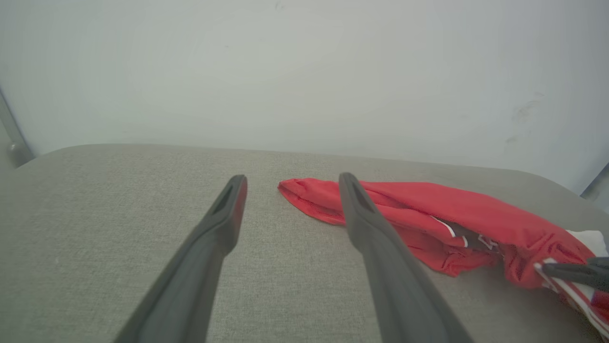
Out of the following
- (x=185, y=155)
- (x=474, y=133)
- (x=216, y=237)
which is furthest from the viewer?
(x=474, y=133)

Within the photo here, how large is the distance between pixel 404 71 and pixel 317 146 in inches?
11.43

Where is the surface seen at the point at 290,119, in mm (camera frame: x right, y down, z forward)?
(-29, -116, 606)

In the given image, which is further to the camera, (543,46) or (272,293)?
(543,46)

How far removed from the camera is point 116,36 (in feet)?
1.578

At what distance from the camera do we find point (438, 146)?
2.262ft

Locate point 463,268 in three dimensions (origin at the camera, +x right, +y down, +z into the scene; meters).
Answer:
(0.178, 0.116, 0.248)

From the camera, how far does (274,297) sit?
0.667ft

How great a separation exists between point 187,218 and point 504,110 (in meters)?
0.841

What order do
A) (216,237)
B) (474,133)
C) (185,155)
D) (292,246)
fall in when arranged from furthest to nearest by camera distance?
(474,133), (185,155), (292,246), (216,237)

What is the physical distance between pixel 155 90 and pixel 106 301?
498 millimetres

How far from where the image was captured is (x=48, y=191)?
28.2 centimetres

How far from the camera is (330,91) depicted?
1.899 ft

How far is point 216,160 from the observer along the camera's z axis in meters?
0.395

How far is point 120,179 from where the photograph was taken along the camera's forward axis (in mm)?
318

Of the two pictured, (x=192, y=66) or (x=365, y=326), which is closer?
(x=365, y=326)

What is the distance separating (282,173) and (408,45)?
0.442 m

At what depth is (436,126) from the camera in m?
0.656

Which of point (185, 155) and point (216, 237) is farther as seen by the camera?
point (185, 155)

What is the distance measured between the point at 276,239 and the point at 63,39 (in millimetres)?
640

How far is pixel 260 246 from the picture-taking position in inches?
9.68

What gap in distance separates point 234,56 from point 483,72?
63.1 cm

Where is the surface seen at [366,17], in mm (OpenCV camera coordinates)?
(142, -324, 506)
